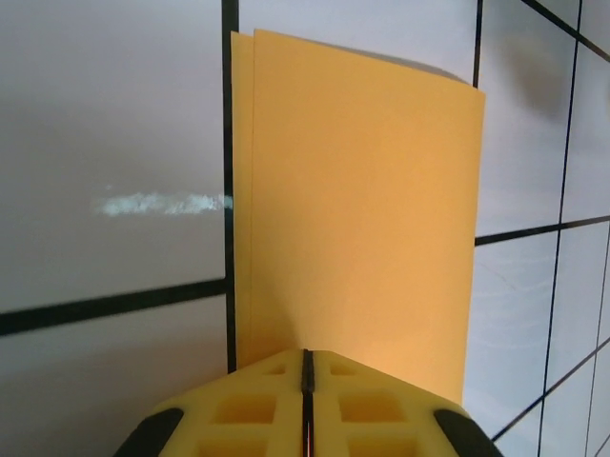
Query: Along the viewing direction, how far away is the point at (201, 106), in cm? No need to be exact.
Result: 8 centimeters
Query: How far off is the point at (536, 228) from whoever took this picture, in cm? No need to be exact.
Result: 19 centimeters
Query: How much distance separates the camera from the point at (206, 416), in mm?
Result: 63 millimeters
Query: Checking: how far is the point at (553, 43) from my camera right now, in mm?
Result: 178 millimeters
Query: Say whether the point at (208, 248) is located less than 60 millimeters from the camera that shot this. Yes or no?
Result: no
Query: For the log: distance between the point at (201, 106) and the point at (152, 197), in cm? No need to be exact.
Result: 2 centimeters
